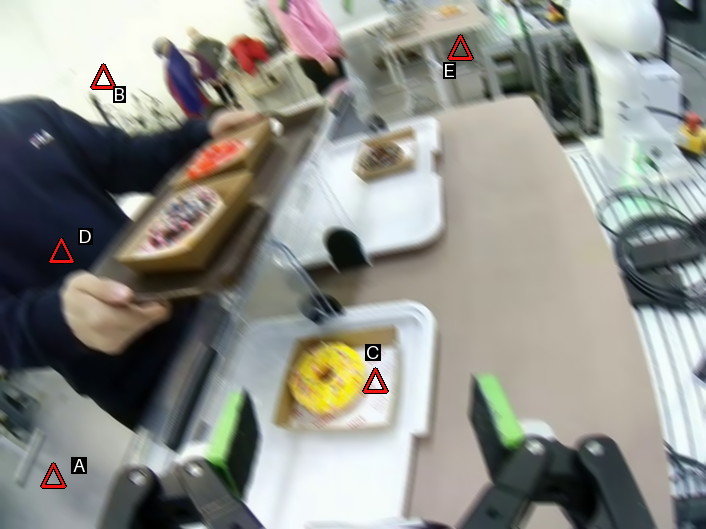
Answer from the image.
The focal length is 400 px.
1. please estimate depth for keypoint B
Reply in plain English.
Maybe 3.45 m.
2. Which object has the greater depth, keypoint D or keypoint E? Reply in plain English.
Keypoint E, by depth.
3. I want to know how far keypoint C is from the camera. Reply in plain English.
It's 0.46 m away.
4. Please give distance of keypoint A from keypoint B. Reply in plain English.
I get 3.94 m.
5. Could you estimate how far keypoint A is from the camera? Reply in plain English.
Estimated at 1.74 m.
